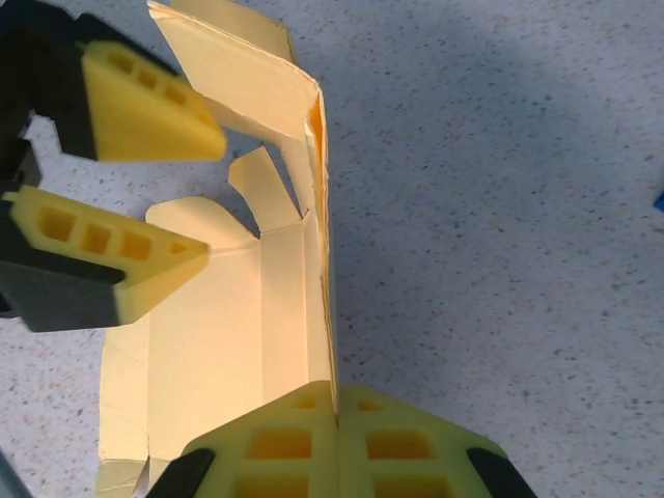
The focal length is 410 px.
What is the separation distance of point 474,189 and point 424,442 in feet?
0.74

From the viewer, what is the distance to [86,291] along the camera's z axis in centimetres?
12.4

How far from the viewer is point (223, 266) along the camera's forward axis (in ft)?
0.91

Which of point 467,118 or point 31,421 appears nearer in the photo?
point 467,118

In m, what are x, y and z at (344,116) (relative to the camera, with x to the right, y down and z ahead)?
(0.008, -0.099, 0.294)

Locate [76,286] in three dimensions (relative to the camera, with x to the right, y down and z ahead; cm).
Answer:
(-7.8, 1.0, 12.2)

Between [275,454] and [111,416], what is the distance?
0.887ft

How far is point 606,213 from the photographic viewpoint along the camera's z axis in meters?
0.25

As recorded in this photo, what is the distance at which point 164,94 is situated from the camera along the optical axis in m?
0.17

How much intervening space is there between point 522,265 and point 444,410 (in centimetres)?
10.3

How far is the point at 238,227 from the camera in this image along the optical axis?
0.927ft

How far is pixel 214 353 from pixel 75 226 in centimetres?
16.6

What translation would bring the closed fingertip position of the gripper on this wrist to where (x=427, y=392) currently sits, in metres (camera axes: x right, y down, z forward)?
(0.058, 0.053, 0.160)

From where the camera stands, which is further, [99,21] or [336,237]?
[336,237]

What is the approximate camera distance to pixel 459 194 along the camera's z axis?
10.63 inches

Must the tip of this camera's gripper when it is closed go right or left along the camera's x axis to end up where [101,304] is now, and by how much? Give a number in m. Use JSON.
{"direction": "left", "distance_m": 0.077}

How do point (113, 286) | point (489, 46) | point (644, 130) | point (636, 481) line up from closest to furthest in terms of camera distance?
1. point (113, 286)
2. point (636, 481)
3. point (644, 130)
4. point (489, 46)

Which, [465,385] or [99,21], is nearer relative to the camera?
[99,21]

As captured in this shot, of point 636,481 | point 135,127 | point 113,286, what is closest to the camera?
point 113,286

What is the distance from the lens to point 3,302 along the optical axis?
14.3cm

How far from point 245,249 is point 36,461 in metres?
0.22

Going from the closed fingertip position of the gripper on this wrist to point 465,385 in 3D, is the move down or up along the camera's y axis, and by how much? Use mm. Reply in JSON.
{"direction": "down", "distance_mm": 47}

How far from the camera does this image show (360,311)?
0.27 meters

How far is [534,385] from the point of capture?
0.798 feet

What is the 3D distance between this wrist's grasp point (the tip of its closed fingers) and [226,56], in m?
0.09

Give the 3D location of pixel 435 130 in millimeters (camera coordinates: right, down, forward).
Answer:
(70, -85, 280)
